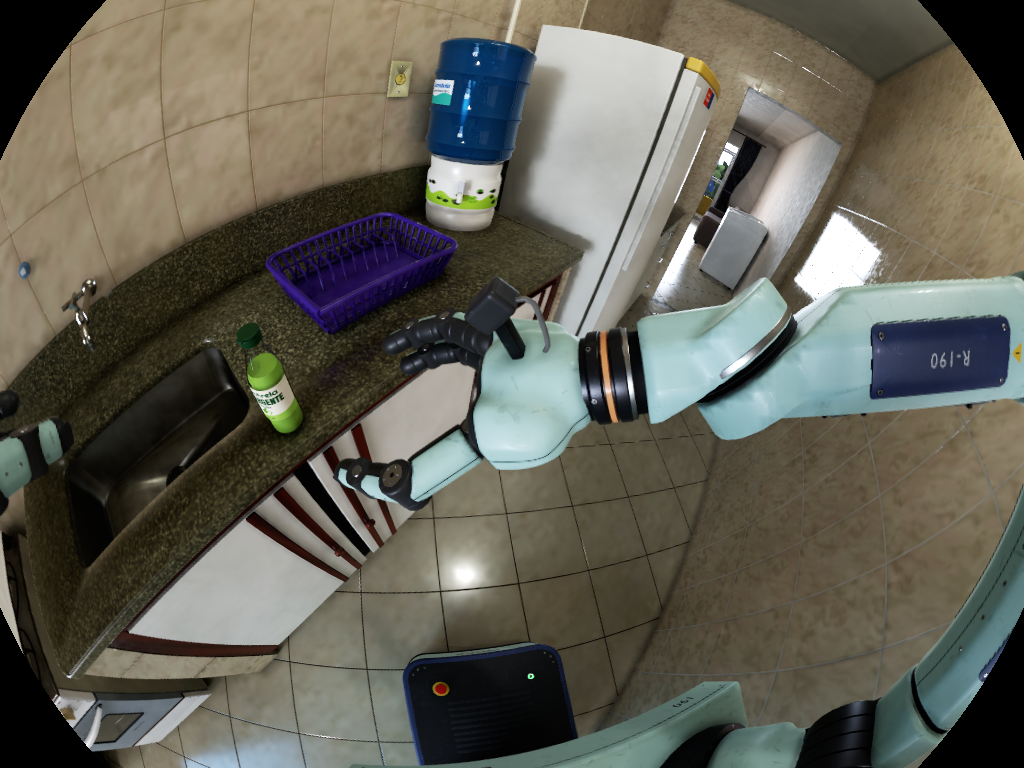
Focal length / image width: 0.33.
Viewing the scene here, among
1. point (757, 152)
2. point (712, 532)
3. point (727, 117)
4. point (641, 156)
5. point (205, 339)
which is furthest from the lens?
point (757, 152)

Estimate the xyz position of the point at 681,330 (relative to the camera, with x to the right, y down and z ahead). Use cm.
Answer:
(9.2, -2.9, 16.5)

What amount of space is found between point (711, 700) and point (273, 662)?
137.5 cm

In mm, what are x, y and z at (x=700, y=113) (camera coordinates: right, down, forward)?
(642, -922, 755)

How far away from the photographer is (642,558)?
4.305 ft

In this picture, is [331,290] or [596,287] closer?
[331,290]

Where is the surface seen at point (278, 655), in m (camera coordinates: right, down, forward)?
(-0.861, 1.001, 0.734)

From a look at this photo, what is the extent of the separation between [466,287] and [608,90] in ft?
2.818

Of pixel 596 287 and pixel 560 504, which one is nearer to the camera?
pixel 596 287

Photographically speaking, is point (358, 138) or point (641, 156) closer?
point (358, 138)

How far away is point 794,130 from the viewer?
8.130 ft

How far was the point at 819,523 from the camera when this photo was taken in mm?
632

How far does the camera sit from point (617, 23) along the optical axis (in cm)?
104.1

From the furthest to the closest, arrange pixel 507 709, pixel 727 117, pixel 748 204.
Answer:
1. pixel 748 204
2. pixel 727 117
3. pixel 507 709

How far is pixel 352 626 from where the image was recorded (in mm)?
910

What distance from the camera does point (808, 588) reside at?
0.518 m

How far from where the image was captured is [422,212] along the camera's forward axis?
3.429 feet

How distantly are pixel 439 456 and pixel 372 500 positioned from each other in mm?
741

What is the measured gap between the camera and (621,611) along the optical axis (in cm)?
113.5

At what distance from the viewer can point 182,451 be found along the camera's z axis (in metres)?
0.487

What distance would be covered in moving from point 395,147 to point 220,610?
51.44 inches

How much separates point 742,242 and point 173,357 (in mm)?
4896

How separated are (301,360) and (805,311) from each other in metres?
0.690
